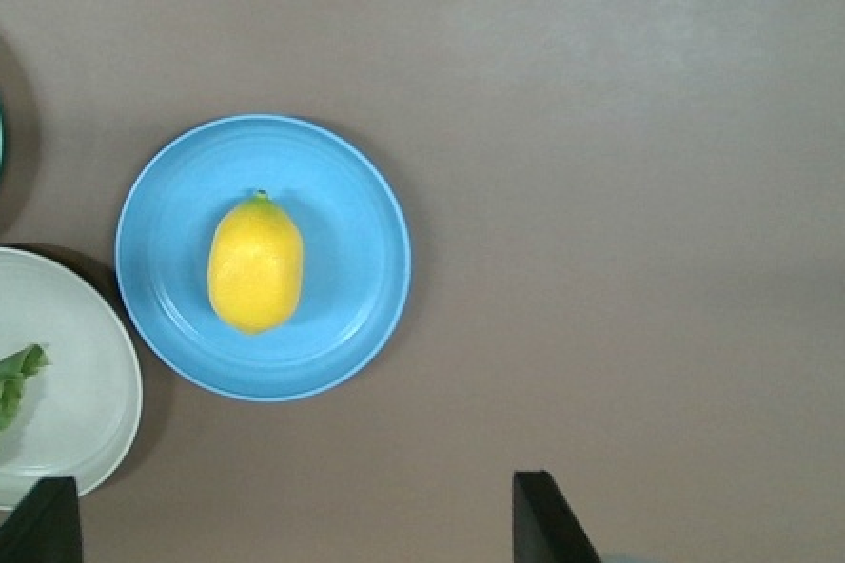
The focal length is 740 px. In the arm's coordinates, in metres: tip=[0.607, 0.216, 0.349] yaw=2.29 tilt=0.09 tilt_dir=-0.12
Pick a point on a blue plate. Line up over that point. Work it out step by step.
Blue plate: pixel (335, 194)
Spot straight below the gripper: (360, 214)
Offset right in the image ≈ -0.016 m
Offset up in the image ≈ 0.013 m
Image right, in the arm's axes = (cos(yaw), sin(yaw)) = (cos(2.29), sin(2.29)) = (-0.659, 0.752)
Image up, in the arm's axes = (-sin(yaw), cos(yaw)) = (-0.752, -0.659)
Move = offset right × image right + offset up × image up = -0.016 × (-0.659, 0.752) + 0.013 × (-0.752, -0.659) = (0.001, -0.021) m
Target = tip + move = (0.607, 0.216) + (0.001, -0.021) = (0.608, 0.195) m
Length of the move = √(0.001² + (-0.021)²) = 0.021 m
Lined up already (within 0.02 m)? 0.021 ≥ 0.02, so no
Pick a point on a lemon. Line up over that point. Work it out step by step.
Lemon: pixel (255, 265)
Spot straight below the gripper: (360, 214)
Offset right in the image ≈ -0.063 m
Offset up in the image ≈ -0.023 m
Image right, in the arm's axes = (cos(yaw), sin(yaw)) = (cos(2.29), sin(2.29)) = (-0.659, 0.752)
Image up, in the arm's axes = (-sin(yaw), cos(yaw)) = (-0.752, -0.659)
Move = offset right × image right + offset up × image up = -0.063 × (-0.659, 0.752) + (-0.023) × (-0.752, -0.659) = (0.059, -0.032) m
Target = tip + move = (0.607, 0.216) + (0.059, -0.032) = (0.666, 0.184) m
Length of the move = √(0.059² + (-0.032)²) = 0.067 m
Lined up already (within 0.02 m)? 0.067 ≥ 0.02, so no
